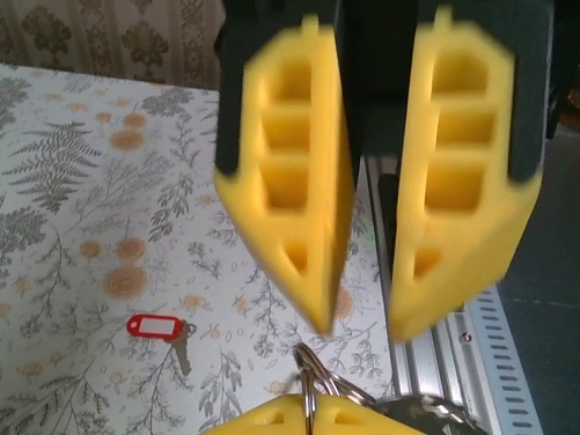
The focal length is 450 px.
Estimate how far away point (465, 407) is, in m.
0.40
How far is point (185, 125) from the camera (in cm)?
59.6
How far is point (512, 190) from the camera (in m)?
0.08
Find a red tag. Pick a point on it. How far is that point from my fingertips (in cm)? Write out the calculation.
Where the fingertips would meet: pixel (308, 417), depth ≈ 9.4 cm
Red tag: pixel (151, 326), depth ≈ 40.4 cm
Forward = object depth − fingertip depth = 40.4 − 9.4 = 31.0 cm
Right of the fingertips ≈ -13.6 cm
Down from the fingertips ≈ 3.2 cm
Straight-line distance = √(forward² + right² + down²) = √(31.0² + (-13.6)² + 3.2²) = 34.0 cm
